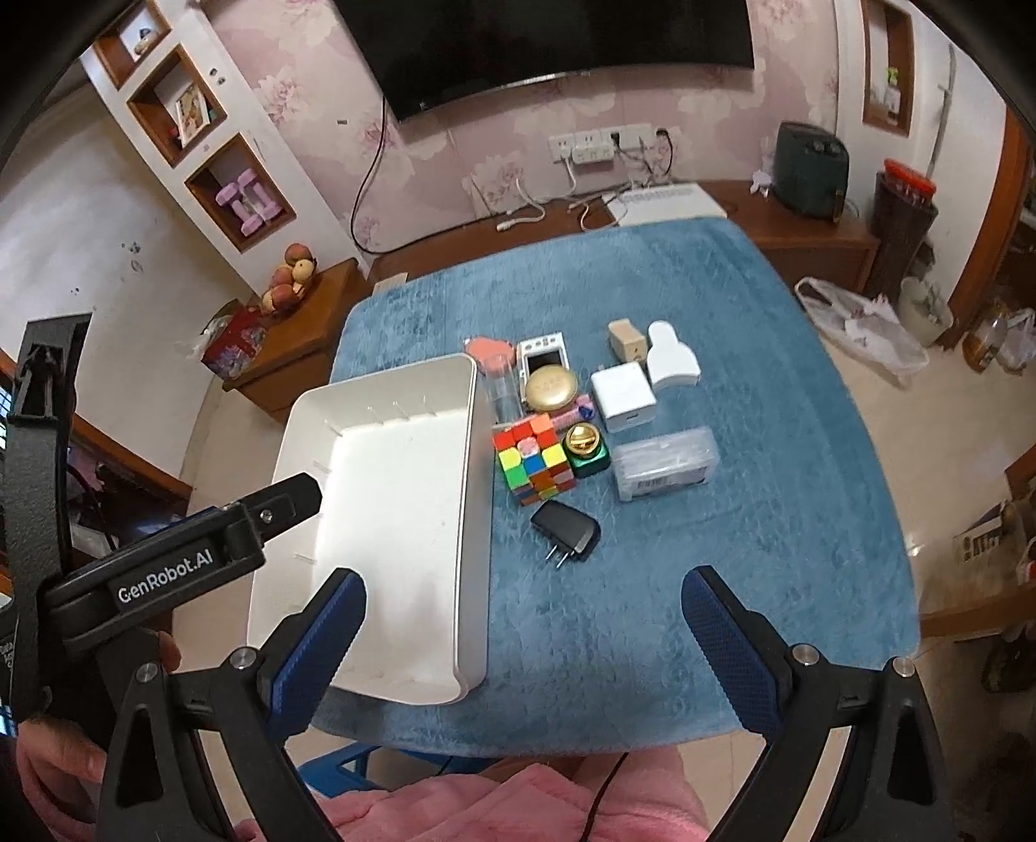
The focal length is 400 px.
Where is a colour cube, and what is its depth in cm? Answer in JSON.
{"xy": [535, 464], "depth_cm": 34.5}
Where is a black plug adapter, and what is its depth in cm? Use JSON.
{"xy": [565, 526], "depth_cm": 34.5}
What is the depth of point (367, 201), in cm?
106.6
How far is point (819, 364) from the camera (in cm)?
35.3
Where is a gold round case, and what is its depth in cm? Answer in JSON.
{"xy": [551, 387], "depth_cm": 39.3}
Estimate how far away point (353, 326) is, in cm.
60.0
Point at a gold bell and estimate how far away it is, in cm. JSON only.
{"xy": [585, 445], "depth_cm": 35.5}
